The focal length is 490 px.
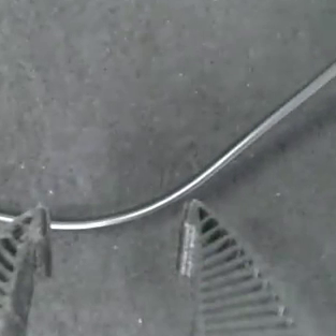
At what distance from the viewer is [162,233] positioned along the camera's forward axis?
152 millimetres

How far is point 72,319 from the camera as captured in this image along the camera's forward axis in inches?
5.98

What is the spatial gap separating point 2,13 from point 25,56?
0.61 inches

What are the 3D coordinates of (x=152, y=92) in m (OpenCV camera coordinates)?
(-0.005, -0.023, 0.150)

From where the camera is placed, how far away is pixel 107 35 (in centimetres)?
14.9

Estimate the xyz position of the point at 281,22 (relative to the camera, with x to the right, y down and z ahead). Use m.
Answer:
(0.033, -0.043, 0.151)

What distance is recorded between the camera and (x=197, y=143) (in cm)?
15.1

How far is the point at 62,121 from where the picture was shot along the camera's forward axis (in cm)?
15.0

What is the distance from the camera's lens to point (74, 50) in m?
0.15

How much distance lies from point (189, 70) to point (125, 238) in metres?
0.06

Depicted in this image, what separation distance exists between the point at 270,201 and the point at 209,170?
0.075ft

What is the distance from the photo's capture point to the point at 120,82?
15.0 centimetres

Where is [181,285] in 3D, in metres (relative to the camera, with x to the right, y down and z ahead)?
(0.004, 0.036, 0.153)

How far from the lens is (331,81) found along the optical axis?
5.97 inches

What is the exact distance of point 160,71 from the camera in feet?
0.49

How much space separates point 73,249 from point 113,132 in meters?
0.04

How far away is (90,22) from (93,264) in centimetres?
7.5
